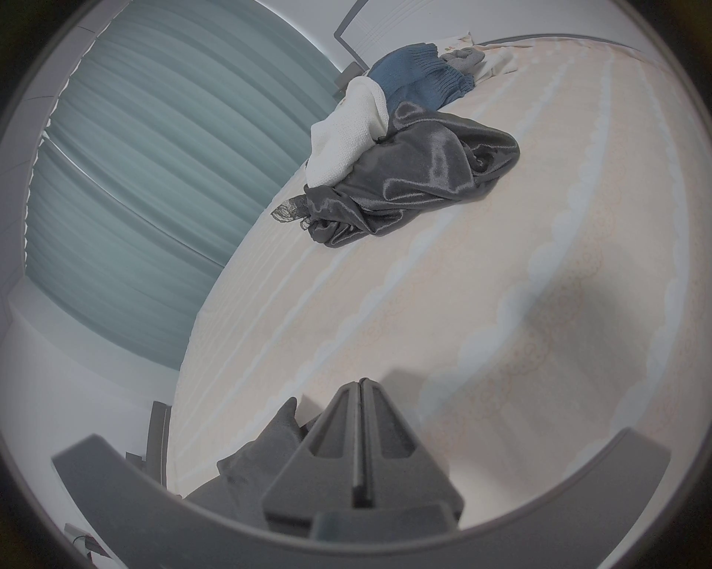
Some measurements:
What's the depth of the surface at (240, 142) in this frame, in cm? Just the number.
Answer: 98.0
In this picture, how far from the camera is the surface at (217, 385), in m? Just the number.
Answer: 0.290
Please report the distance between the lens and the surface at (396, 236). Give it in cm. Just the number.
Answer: 16.1
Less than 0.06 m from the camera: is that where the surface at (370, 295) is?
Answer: No.
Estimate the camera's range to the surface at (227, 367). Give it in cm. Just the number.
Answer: 28.8
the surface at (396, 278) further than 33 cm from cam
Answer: No.
